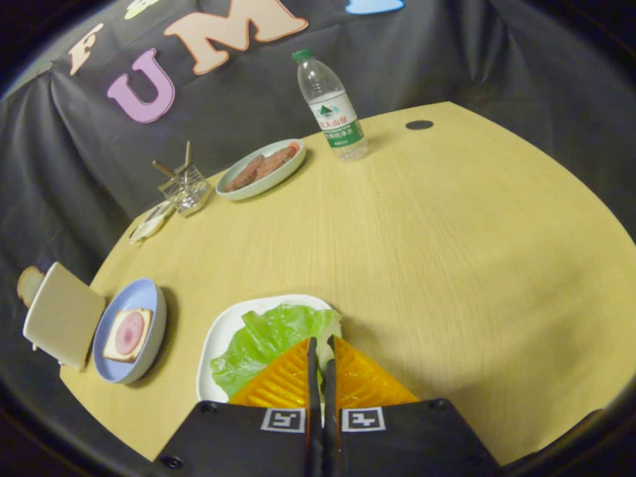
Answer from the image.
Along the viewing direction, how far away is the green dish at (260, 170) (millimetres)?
approximately 501 millimetres
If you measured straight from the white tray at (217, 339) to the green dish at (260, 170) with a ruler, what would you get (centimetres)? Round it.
approximately 40 centimetres
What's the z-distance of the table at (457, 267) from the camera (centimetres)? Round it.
approximately 20 centimetres
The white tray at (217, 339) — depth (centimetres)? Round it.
approximately 22 centimetres
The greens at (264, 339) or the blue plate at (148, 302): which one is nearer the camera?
the greens
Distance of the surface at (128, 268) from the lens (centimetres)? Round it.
approximately 50 centimetres
